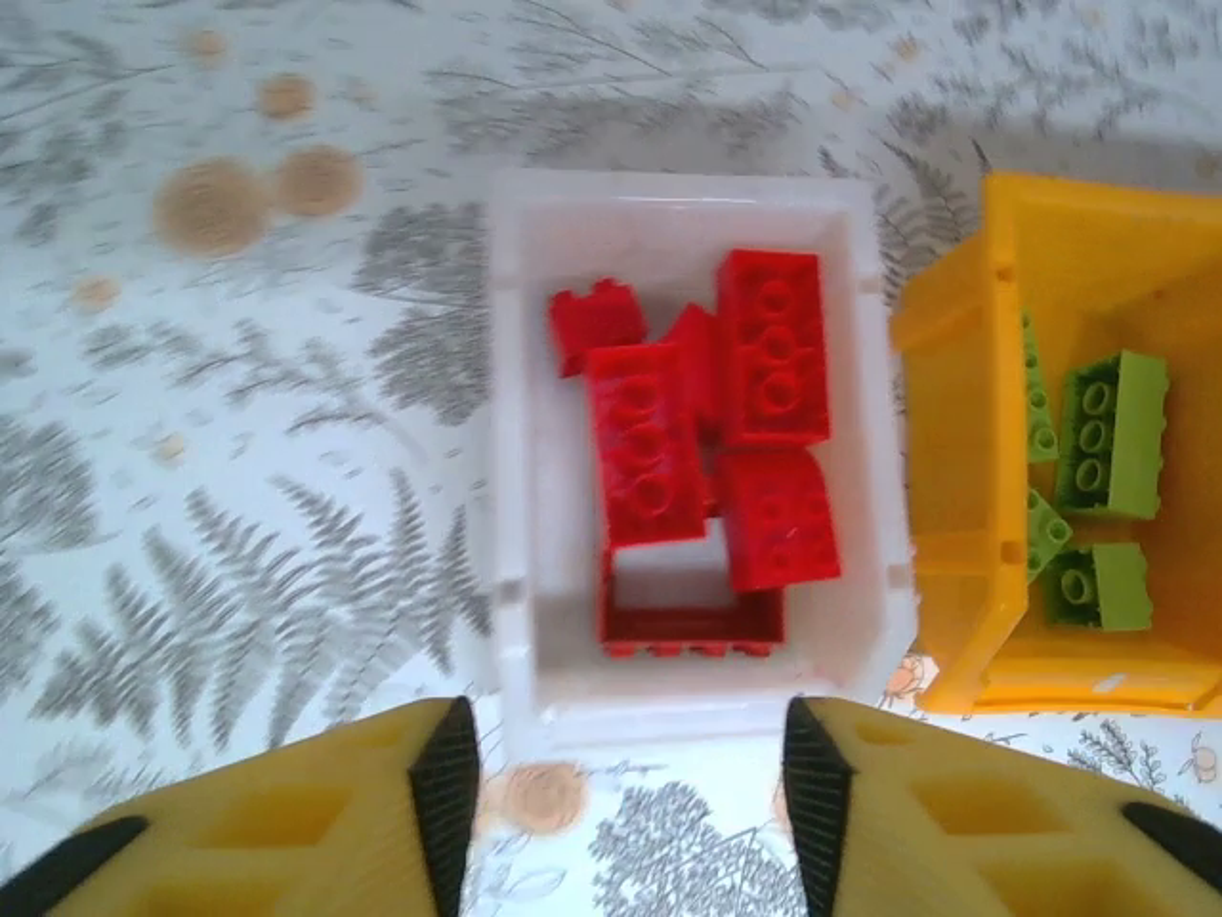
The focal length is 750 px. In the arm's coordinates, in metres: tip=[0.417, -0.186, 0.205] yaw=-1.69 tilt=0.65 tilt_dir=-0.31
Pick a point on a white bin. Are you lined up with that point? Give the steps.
White bin: pixel (510, 574)
Where the gripper would land if lowered straight down: (557, 646)
Gap right in the picture ≈ -0.017 m
Gap up in the picture ≈ 0.024 m
Picture right, in the arm's axes = (cos(yaw), sin(yaw)) = (cos(-1.69), sin(-1.69)) = (-0.119, -0.993)
Picture up, in the arm's axes = (-sin(yaw), cos(yaw)) = (0.993, -0.119)
Move = gap right * picture right + gap up * picture up = -0.017 * (-0.119, -0.993) + 0.024 * (0.993, -0.119) = (0.026, 0.014) m
Target = tip + move = (0.417, -0.186) + (0.026, 0.014) = (0.443, -0.172) m
Distance to move = sqrt(0.026^2 + 0.014^2) = 0.030 m
Lined up (within 0.02 m)? 0.030 >= 0.02, so no
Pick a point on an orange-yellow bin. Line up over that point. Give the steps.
Orange-yellow bin: pixel (955, 381)
Where the gripper would land if lowered straight down: (557, 646)
Gap right in the picture ≈ 0.140 m
Gap up in the picture ≈ 0.091 m
Picture right, in the arm's axes = (cos(yaw), sin(yaw)) = (cos(-1.69), sin(-1.69)) = (-0.119, -0.993)
Picture up, in the arm's axes = (-sin(yaw), cos(yaw)) = (0.993, -0.119)
Move = gap right * picture right + gap up * picture up = 0.140 * (-0.119, -0.993) + 0.091 * (0.993, -0.119) = (0.074, -0.150) m
Target = tip + move = (0.417, -0.186) + (0.074, -0.150) = (0.491, -0.336) m
Distance to move = sqrt(0.074^2 + (-0.150)^2) = 0.167 m
Lined up before the move (within 0.02 m)? 0.167 >= 0.02, so no
